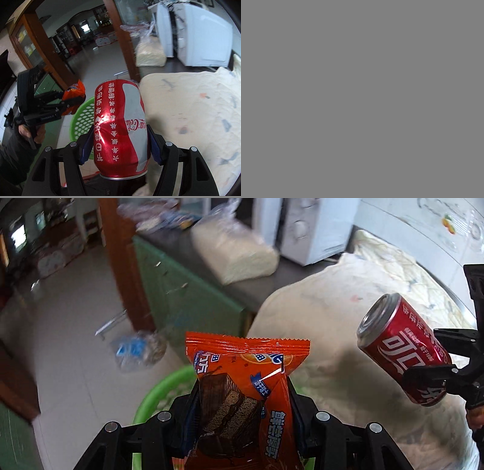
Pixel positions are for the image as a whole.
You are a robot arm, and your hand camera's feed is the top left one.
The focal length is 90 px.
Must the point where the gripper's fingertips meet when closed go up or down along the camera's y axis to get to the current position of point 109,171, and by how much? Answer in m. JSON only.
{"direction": "down", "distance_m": 0.032}

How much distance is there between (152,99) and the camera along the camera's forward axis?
0.741ft

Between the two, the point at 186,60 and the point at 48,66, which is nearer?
the point at 186,60

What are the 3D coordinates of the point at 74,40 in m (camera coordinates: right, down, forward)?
(-2.393, -3.310, 3.636)

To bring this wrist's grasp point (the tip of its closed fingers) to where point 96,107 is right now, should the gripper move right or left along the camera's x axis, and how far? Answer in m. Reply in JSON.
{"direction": "left", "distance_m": 0.030}

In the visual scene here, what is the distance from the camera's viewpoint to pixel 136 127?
91 mm

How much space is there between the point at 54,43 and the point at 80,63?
2.776 m

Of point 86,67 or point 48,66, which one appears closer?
point 48,66

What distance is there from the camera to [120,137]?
0.084 meters

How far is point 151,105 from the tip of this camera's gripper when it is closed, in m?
0.119

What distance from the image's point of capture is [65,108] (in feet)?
0.555

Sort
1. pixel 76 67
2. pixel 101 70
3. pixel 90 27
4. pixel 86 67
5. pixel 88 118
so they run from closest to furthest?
1. pixel 88 118
2. pixel 101 70
3. pixel 86 67
4. pixel 76 67
5. pixel 90 27

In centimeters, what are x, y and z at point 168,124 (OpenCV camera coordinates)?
(10.1, 4.6, 17.5)

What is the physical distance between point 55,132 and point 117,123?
5.415 ft

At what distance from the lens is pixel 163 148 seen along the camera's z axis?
0.236 ft

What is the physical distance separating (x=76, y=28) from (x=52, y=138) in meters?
5.205

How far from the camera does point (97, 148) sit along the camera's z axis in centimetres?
8.5

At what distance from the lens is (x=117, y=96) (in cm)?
10.3

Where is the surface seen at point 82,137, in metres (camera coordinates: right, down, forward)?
(-0.040, 0.037, 0.088)

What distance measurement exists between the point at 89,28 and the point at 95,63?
10.299 feet

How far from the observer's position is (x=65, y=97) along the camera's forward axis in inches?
7.17

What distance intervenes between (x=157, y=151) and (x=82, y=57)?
3.908 metres

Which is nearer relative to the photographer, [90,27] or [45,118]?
[45,118]

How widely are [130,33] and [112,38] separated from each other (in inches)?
128.19

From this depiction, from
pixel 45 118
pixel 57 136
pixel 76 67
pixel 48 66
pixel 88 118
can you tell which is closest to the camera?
pixel 45 118

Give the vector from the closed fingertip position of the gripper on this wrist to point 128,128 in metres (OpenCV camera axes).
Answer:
(0.007, -0.011, -0.041)

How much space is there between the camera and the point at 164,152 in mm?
69
